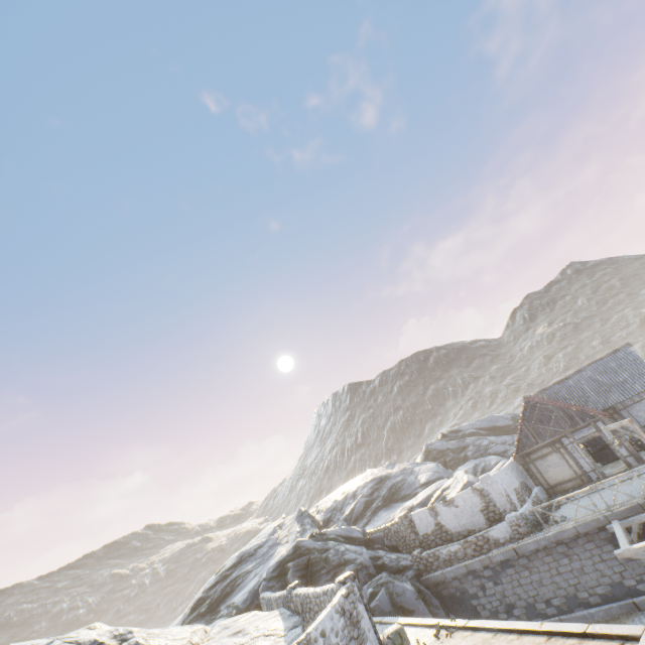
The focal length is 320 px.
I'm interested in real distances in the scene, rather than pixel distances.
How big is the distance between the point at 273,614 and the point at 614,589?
15730 mm

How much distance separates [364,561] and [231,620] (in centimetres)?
839

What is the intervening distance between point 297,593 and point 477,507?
11153 millimetres

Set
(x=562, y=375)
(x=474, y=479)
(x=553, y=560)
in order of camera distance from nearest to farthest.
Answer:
(x=553, y=560)
(x=474, y=479)
(x=562, y=375)

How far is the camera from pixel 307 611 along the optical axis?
1430 cm

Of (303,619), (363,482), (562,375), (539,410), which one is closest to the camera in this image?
(303,619)

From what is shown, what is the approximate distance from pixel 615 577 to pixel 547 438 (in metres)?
8.04

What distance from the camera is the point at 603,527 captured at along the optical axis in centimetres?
1500

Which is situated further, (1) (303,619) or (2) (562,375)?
(2) (562,375)

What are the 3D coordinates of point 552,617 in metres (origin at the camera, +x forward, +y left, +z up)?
(15.20, -10.85, -13.89)

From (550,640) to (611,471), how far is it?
54.8ft

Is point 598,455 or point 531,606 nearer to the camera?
point 531,606

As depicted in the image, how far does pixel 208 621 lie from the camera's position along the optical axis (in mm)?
22875

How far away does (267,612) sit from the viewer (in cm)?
1722

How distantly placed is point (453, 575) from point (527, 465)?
348 inches

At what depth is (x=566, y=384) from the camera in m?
26.5

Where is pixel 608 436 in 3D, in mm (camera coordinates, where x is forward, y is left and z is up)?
(19734, -17483, -7000)

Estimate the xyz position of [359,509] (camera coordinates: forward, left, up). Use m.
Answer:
(29.92, -3.41, -17.35)

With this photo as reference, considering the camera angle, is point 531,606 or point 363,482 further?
point 363,482

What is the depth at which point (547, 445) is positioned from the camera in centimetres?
2139

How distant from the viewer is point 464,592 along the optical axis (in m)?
17.7

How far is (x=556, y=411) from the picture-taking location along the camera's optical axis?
21.2 metres

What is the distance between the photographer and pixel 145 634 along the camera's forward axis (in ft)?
45.0
